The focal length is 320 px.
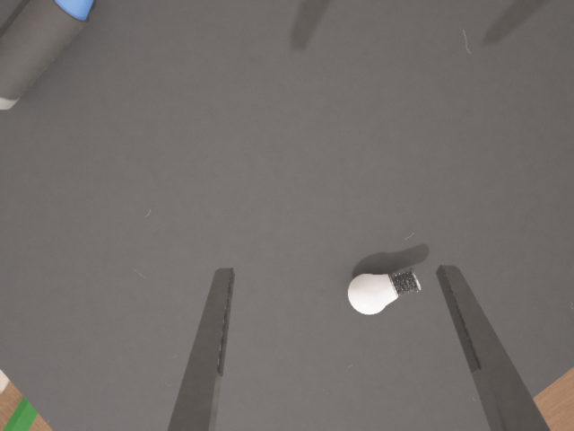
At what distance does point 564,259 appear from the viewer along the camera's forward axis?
0.750 feet

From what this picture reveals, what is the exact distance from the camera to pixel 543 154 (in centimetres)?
17.8

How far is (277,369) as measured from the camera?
0.32 m

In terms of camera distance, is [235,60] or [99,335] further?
[99,335]

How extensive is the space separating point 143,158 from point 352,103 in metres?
0.12

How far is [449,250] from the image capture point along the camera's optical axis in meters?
0.22

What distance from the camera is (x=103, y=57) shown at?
0.15 metres

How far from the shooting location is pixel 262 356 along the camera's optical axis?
30.6 cm

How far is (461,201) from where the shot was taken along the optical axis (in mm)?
197

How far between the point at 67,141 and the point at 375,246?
19.7cm

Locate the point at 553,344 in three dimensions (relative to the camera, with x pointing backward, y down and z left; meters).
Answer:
(-0.296, 0.121, -0.250)

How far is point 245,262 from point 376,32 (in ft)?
0.53

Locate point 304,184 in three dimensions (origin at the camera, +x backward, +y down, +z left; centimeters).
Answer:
(-18.9, -1.9, -1.0)

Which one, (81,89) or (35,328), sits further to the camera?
(35,328)

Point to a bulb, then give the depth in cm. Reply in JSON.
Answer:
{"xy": [379, 290], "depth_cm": 21.6}

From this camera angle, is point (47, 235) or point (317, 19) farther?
point (47, 235)

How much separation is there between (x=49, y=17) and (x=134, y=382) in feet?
1.11

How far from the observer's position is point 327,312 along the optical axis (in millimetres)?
264
